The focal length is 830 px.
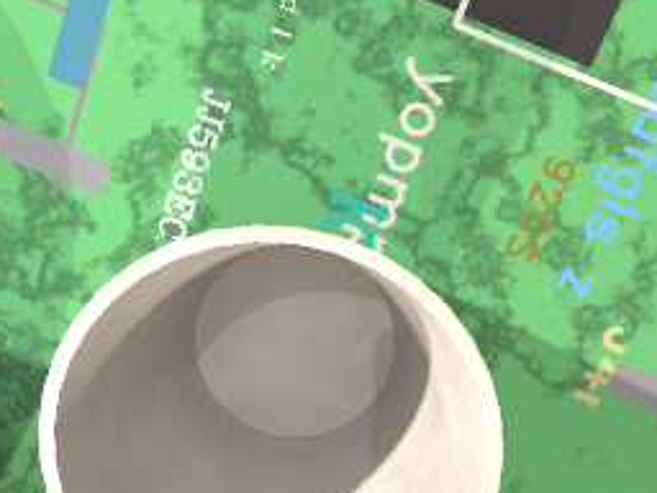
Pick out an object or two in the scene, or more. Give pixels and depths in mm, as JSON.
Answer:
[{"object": "cup", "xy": [270, 440], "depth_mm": 233}]

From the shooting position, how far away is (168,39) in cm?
22.3

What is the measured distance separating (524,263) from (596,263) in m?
0.020

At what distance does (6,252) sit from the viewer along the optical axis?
234 mm

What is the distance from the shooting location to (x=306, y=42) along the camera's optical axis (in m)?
0.223

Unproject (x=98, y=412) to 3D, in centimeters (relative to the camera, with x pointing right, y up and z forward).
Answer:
(-4.9, -3.5, 17.4)

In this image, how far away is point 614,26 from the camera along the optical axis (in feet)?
0.723

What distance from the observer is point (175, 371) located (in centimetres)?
21.8

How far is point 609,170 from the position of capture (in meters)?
0.226

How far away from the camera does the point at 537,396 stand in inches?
9.34

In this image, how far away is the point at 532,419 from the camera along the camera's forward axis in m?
0.238

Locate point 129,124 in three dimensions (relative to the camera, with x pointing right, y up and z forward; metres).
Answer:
(-0.053, 0.032, 0.227)
